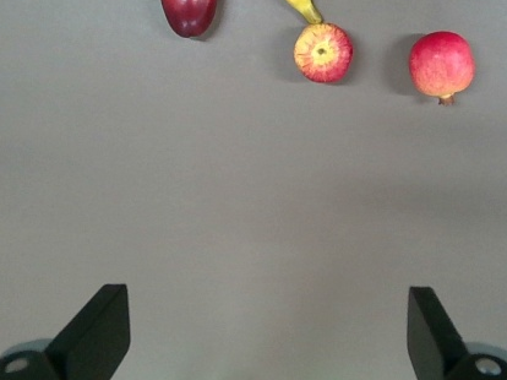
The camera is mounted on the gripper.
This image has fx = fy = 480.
The apple at x=322, y=49 lies ahead of the gripper tips, along the gripper axis, by 39.9 cm.
The horizontal offset in the image from the tool tip to the apple at x=322, y=49 is 3.8 cm right.
